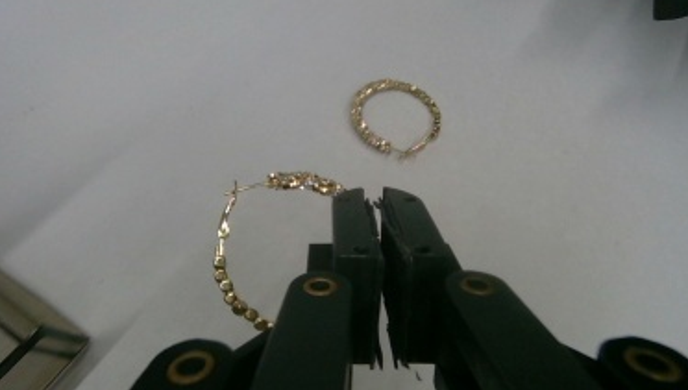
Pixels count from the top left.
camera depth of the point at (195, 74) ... 0.196 meters.
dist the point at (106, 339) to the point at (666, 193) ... 0.243 meters.
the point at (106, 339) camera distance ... 0.136 meters.
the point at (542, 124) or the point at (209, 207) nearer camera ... The point at (209, 207).
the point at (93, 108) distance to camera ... 0.180 meters.
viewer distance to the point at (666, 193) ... 0.189 meters.
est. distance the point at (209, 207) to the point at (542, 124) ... 0.163 meters.
